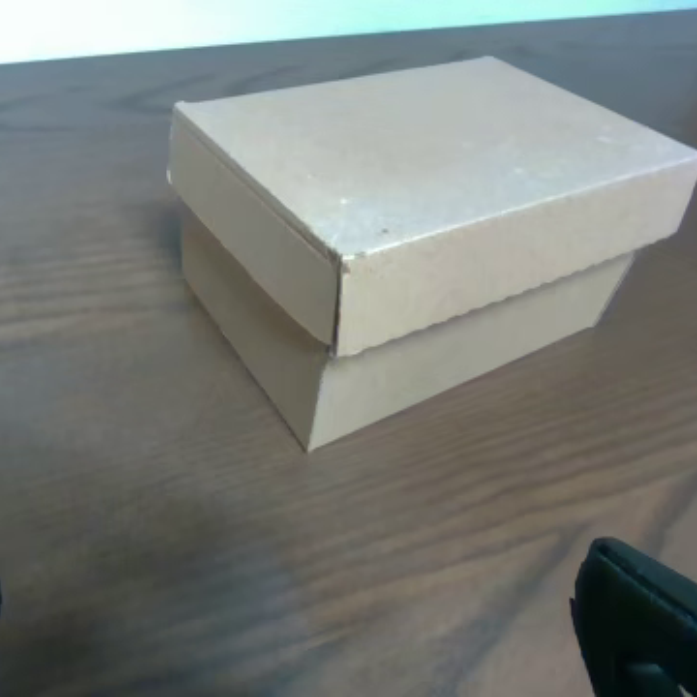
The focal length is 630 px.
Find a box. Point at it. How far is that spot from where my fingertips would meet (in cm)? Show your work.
Where the fingertips would meet: at (275, 572), depth ≈ 9.5 cm
Box: at (428, 204), depth ≈ 22.4 cm
Forward = object depth − fingertip depth = 22.4 − 9.5 = 12.9 cm
Right of the fingertips ≈ 5.3 cm
Down from the fingertips ≈ -8.6 cm
Total distance = √(forward² + right² + down²) = √(12.9² + 5.3² + (-8.6)²) = 16.4 cm
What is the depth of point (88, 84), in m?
0.512
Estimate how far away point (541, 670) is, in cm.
21.7
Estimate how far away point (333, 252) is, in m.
0.200
